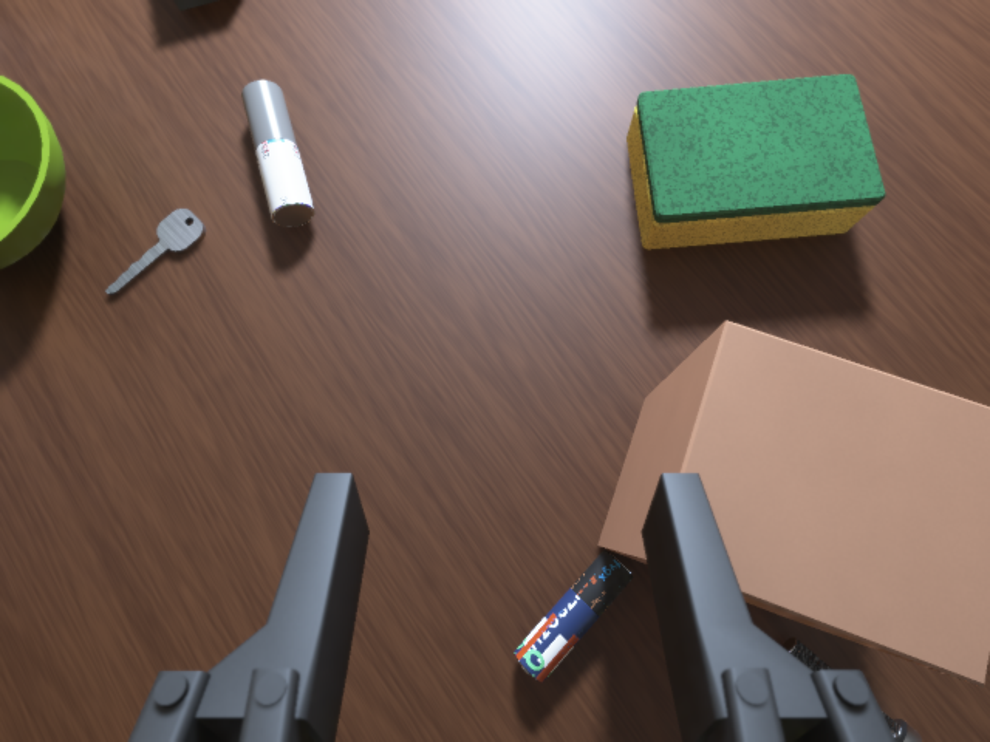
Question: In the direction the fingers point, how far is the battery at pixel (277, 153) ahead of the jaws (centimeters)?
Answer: 17.9

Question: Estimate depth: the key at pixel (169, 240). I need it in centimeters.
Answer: 26.9

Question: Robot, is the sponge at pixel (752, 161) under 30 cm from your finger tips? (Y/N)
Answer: Y

